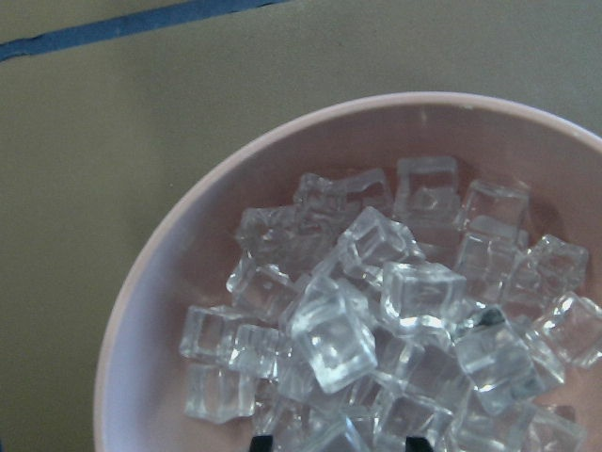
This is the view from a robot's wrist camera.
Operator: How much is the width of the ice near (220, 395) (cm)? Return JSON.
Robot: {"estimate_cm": 2.8}
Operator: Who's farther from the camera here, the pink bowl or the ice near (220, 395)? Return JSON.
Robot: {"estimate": "ice"}
